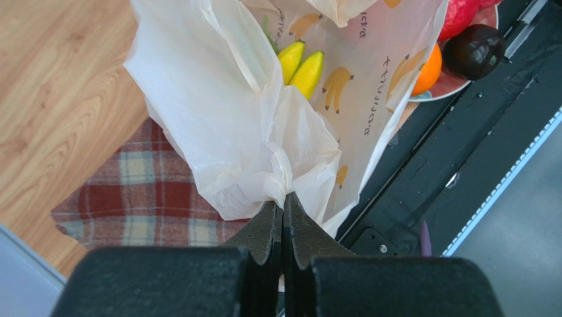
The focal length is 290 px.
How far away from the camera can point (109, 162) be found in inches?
14.67

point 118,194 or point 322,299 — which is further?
point 118,194

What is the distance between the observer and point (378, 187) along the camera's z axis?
40.9 centimetres

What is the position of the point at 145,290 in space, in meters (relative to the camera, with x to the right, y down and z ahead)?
(-0.015, 0.014, 0.031)

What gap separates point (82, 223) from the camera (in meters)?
0.369

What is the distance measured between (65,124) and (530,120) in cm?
67.3

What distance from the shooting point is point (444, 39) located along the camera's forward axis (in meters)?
0.357

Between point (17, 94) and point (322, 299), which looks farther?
point (17, 94)

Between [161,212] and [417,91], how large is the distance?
36.9cm

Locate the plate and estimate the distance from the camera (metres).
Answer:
(452,82), 0.379 metres

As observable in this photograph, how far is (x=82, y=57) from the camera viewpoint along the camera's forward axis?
425mm

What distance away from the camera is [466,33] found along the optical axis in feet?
1.120

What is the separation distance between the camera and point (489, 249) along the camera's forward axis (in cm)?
39.4

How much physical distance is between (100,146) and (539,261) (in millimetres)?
648

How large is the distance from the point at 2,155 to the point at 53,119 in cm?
9.5

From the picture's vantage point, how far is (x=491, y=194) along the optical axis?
394 millimetres

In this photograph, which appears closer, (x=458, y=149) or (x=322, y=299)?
(x=322, y=299)

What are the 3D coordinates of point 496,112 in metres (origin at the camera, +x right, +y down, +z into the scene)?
(0.296, -0.068, 0.397)
